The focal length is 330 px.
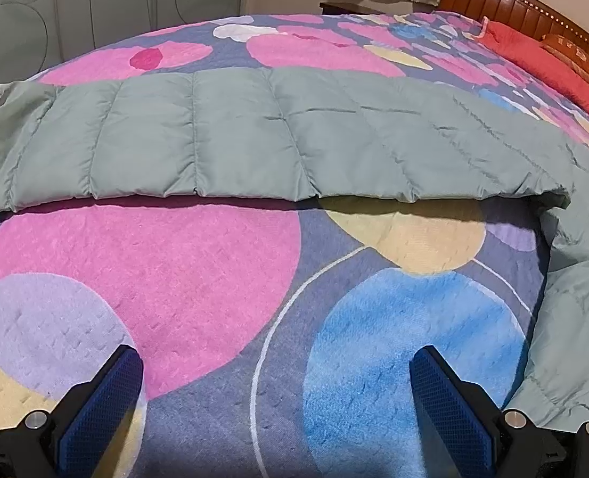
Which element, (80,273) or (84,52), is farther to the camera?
(84,52)

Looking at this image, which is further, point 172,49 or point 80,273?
point 172,49

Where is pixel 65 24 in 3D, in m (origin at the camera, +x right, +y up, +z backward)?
(-1.110, 1.105, -1.069)

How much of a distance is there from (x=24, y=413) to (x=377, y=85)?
28.6 centimetres

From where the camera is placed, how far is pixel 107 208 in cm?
13.3

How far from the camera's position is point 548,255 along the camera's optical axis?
0.166 m

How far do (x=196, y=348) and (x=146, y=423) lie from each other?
3.0cm

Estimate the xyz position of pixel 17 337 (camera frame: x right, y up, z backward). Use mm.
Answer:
(-103, -35, -86)

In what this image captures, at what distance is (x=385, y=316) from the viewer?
0.120 m

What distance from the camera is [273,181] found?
14.5cm

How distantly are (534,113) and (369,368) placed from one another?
22.45 inches

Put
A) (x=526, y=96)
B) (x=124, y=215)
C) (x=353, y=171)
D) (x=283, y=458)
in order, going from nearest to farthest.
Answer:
1. (x=283, y=458)
2. (x=124, y=215)
3. (x=353, y=171)
4. (x=526, y=96)

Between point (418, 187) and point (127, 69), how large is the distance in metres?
0.246

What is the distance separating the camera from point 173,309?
108 millimetres

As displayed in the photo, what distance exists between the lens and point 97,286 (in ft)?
0.352

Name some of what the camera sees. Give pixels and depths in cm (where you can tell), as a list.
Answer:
- pale green quilted jacket (224,133): 16.0 cm
- wooden headboard (560,26)
- bedspread (150,278): 11.4 cm

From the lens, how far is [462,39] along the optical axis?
910 mm

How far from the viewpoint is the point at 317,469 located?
8.0cm
